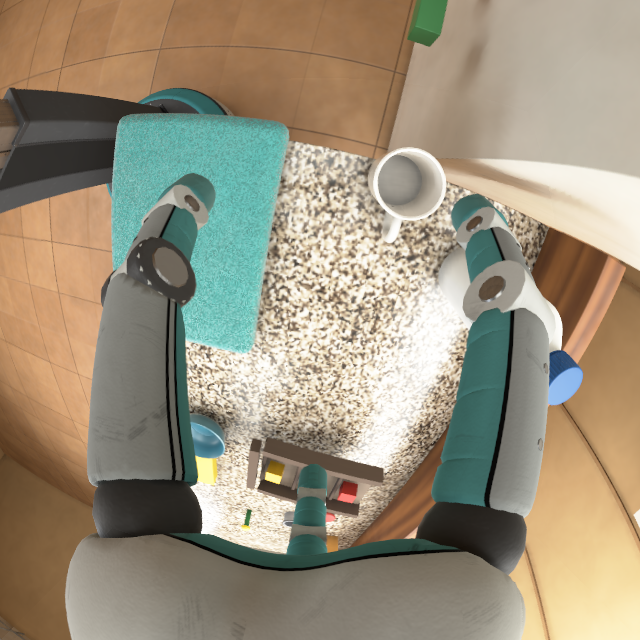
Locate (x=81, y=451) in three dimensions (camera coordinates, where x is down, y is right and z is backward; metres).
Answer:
(1.425, -2.584, -2.422)

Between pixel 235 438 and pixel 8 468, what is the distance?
6.483m

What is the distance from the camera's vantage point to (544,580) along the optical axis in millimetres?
1055

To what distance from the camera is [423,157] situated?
11.53 inches

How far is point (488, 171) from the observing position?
42.9cm

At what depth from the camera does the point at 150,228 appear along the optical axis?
68mm

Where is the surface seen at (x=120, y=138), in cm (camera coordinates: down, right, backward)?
(-24.5, -26.9, -30.4)

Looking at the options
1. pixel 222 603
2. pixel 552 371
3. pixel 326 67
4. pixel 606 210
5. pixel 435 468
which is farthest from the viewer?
pixel 326 67

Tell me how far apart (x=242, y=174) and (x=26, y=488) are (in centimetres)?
641.0

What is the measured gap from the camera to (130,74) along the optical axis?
921 mm

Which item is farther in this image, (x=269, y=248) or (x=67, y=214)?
(x=67, y=214)

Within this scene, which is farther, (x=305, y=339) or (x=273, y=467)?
(x=273, y=467)

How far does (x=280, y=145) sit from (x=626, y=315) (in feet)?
6.539

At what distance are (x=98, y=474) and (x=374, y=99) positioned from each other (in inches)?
53.28

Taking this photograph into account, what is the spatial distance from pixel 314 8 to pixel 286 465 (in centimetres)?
158.5

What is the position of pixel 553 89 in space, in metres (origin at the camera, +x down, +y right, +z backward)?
(-0.231, 0.234, -0.183)

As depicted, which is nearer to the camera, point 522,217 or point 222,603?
point 222,603

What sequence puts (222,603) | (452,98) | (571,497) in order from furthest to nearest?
1. (571,497)
2. (452,98)
3. (222,603)

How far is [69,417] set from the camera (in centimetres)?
213.5

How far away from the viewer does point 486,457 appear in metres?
0.039

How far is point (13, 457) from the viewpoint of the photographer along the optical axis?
3.161m

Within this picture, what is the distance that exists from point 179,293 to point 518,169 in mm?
413

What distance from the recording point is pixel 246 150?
0.318 m
